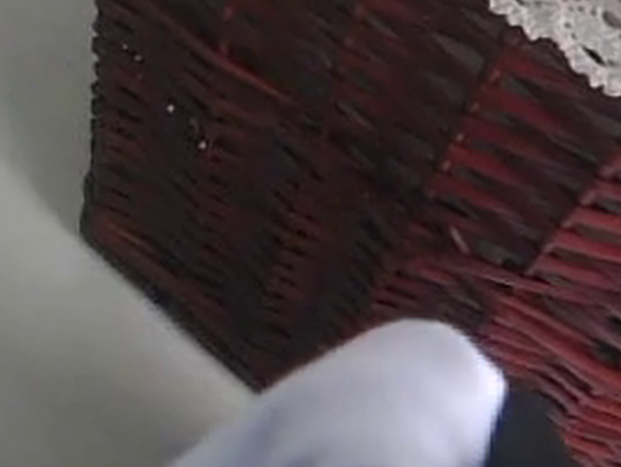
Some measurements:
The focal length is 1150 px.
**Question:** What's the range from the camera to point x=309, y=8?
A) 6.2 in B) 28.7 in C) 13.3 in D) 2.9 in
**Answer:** C

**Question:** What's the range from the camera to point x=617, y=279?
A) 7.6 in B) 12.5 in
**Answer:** B

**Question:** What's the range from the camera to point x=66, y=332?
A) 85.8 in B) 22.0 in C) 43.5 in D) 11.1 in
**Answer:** B

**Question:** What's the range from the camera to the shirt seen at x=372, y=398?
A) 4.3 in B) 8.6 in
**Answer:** A

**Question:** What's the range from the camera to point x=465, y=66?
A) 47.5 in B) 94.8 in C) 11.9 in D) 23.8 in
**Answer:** C

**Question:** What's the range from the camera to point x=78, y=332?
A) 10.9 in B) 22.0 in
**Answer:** B

